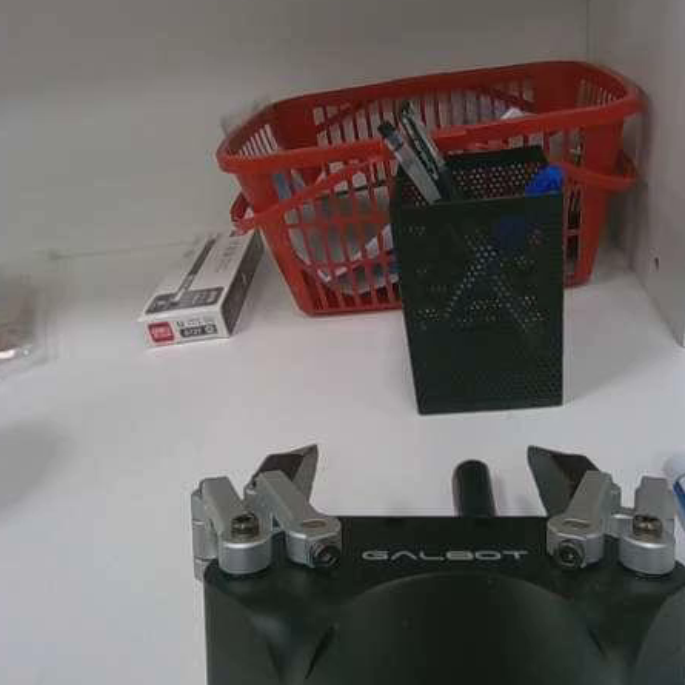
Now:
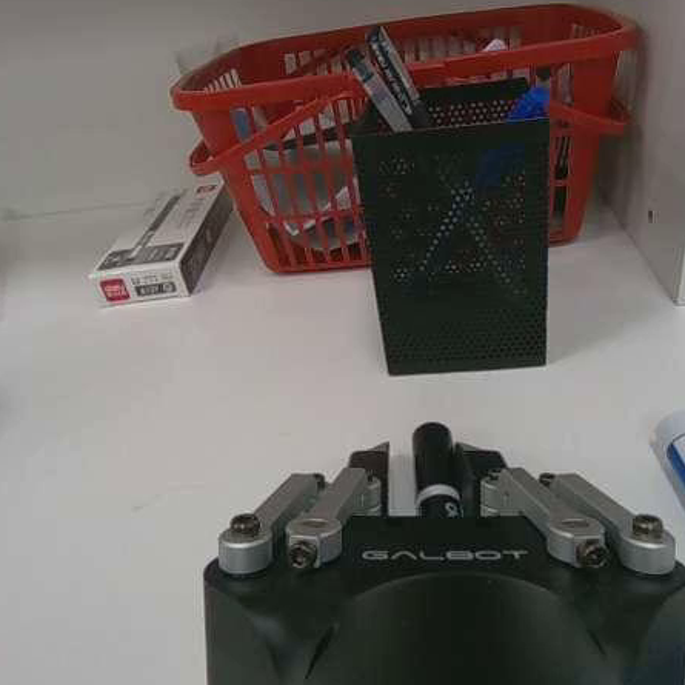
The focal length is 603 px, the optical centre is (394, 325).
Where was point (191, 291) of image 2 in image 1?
[231, 332]
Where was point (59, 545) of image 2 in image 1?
[130, 572]
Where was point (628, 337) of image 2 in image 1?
[638, 378]
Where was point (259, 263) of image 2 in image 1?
[293, 306]
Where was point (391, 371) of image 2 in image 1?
[421, 411]
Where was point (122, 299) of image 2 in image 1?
[167, 340]
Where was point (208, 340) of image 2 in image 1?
[250, 381]
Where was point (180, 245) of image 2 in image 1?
[220, 289]
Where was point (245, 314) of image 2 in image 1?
[282, 355]
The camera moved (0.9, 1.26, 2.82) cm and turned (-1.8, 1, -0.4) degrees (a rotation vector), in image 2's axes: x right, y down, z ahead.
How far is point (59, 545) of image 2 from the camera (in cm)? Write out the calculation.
Match in image 1: (130, 572)
Lens distortion: small
Without the rotation = (130, 572) rotated by (1.8, -1, 0.4) degrees = (119, 550)
Shift in x = 119 − 59 = 60 px
Pixels from centre = 119 − 394 = -275 px
Depth = (focal length × move right − pixels from centre × move ahead) / shift = (603 × 0.9 − (-275) × 2.82) / 60 = (542.7 − (-775.5)) / 60 = 1318.2 / 60 = 22.0 cm
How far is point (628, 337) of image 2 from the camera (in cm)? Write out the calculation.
Match in image 1: (638, 378)
Lens distortion: small
Without the rotation = (638, 378) rotated by (1.8, -1, 0.4) degrees = (625, 360)
Shift in y = 360 − 337 = 23 px
Pixels from centre = 360 − 325 = 35 px
Depth = (focal length × move down − pixels from centre × move ahead) / shift = (603 × 1.26 − 35 × 2.82) / 23 = (759.78 − 98.7) / 23 = 661.08 / 23 = 28.7 cm
